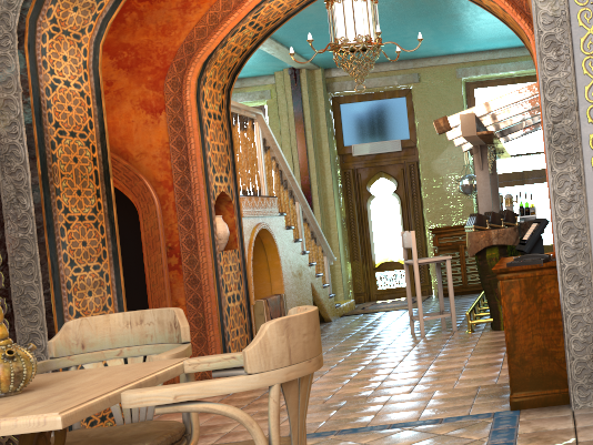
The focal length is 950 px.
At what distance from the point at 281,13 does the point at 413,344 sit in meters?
4.09

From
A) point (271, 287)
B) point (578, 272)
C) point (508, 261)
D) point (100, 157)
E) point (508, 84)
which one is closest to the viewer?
point (578, 272)

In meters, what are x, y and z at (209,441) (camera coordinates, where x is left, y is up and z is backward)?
(0.57, -1.61, -7.37)

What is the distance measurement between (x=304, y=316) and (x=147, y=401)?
0.56 m

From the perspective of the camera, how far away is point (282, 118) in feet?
59.0

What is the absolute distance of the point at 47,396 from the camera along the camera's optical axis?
3.46 meters

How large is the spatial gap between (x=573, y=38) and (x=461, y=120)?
4.21 meters

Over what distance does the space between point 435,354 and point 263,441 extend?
7013 millimetres

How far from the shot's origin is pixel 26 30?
7422mm

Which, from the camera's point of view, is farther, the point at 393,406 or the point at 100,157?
the point at 100,157

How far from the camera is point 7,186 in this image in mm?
7350

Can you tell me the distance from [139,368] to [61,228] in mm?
3938

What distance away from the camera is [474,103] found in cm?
1753

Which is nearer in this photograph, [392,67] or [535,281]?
[535,281]

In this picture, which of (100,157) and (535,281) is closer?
(535,281)

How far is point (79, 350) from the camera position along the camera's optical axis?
481 cm

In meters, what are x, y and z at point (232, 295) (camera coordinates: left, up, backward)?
(0.64, -0.81, -11.01)

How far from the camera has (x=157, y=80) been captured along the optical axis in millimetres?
10604

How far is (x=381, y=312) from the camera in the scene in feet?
51.9

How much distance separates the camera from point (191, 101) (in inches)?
412

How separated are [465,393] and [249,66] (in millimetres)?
10670

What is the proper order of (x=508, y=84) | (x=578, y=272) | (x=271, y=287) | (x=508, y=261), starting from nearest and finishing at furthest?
(x=578, y=272) < (x=508, y=261) < (x=271, y=287) < (x=508, y=84)

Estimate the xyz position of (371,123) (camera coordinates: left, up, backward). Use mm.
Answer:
(-1381, 1858, -18086)
